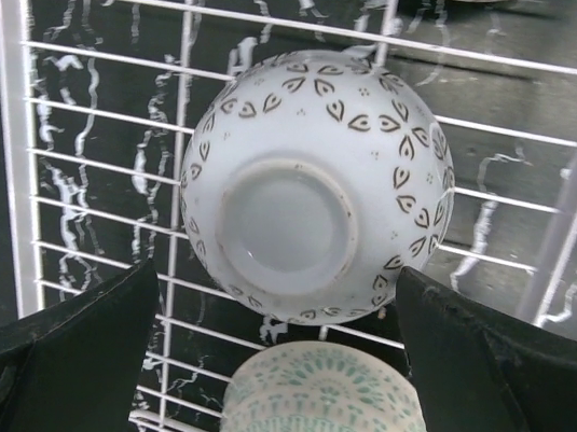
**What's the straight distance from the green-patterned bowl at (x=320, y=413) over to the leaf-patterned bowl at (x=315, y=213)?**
roughly 0.10 m

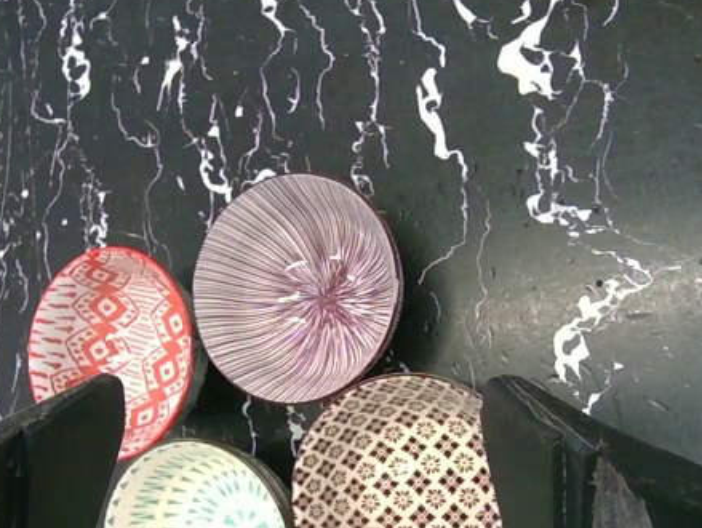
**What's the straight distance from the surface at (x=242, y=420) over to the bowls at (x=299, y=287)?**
roughly 0.09 m

